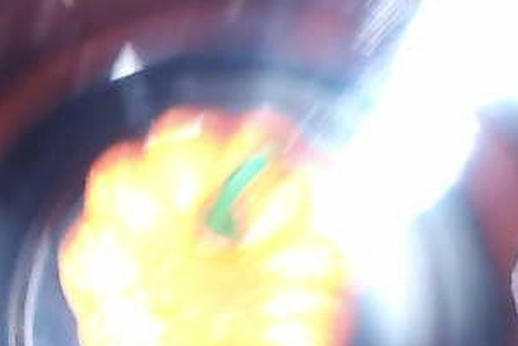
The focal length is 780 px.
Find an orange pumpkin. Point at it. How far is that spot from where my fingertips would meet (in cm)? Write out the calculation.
Where the fingertips would meet: at (244, 253), depth ≈ 13.4 cm
Orange pumpkin: at (202, 277), depth ≈ 19.1 cm
Ahead = object depth - fingertip depth = 19.1 - 13.4 = 5.7 cm
Right of the fingertips ≈ -1.0 cm
Down from the fingertips ≈ 1.7 cm
Distance = √(ahead² + right² + down²) = √(5.7² + (-1.0)² + 1.7²) = 6.0 cm
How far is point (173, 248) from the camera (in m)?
0.19
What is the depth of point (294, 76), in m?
0.27
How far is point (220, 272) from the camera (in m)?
0.19
